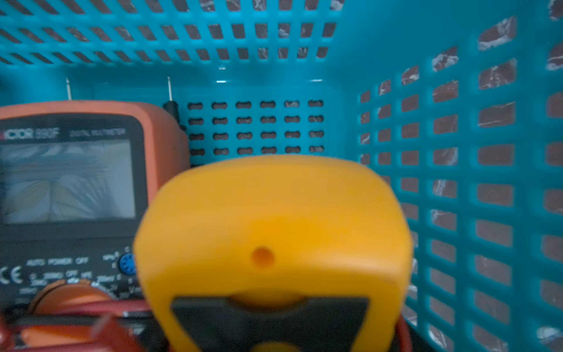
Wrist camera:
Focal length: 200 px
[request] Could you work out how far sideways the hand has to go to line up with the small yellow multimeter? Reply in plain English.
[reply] 12 millimetres to the left, more or less.
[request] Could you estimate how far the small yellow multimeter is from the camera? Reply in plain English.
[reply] Somewhere near 45 millimetres.
